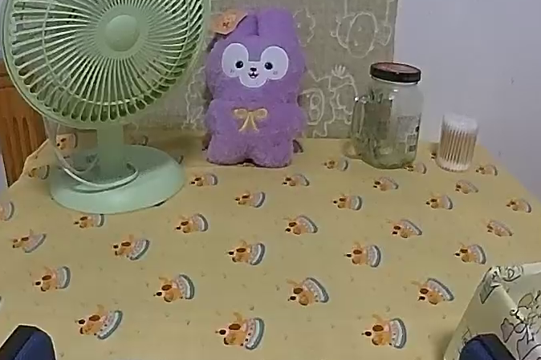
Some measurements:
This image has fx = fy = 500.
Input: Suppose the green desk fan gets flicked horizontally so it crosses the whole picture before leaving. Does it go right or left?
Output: right
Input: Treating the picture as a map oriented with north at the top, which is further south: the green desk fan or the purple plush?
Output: the purple plush
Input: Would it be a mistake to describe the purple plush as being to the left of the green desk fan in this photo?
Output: yes
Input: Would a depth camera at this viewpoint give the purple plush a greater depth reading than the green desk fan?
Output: yes
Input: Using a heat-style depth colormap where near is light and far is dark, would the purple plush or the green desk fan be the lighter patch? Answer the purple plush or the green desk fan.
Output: the green desk fan
